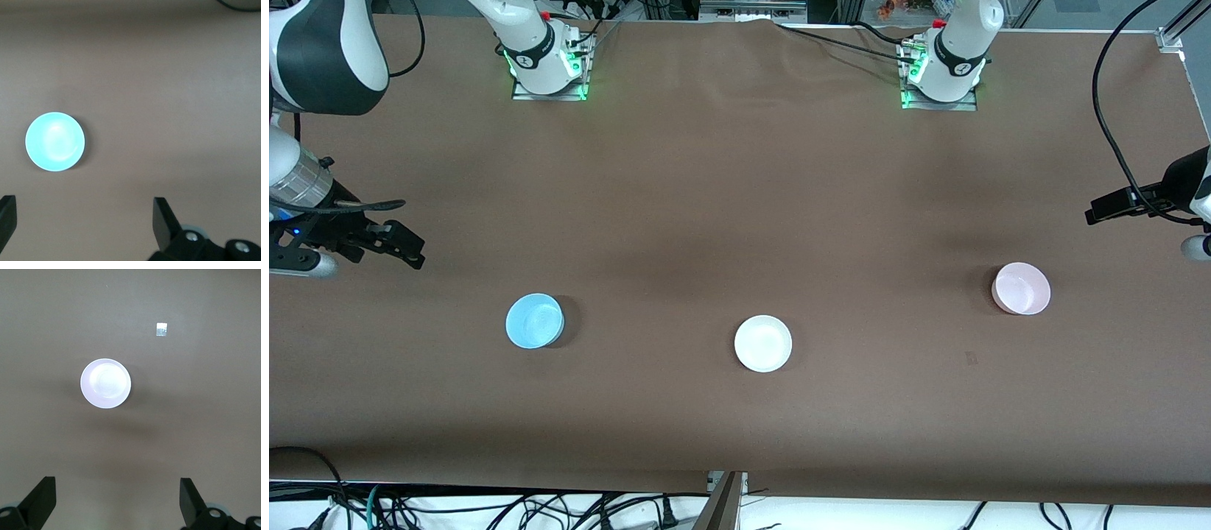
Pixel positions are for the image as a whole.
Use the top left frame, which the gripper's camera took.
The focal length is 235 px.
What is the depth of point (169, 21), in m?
0.532
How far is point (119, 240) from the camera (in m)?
0.518
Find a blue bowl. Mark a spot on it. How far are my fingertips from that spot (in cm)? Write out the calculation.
Where the fingertips would meet: at (86, 201), depth ≈ 16.4 cm
Blue bowl: at (54, 142), depth ≈ 51.7 cm
Ahead = object depth - fingertip depth = 51.7 - 16.4 = 35.3 cm
Right of the fingertips ≈ -9.5 cm
Down from the fingertips ≈ -0.4 cm
Straight-line distance = √(ahead² + right² + down²) = √(35.3² + (-9.5)² + (-0.4)²) = 36.6 cm
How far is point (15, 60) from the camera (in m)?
0.521
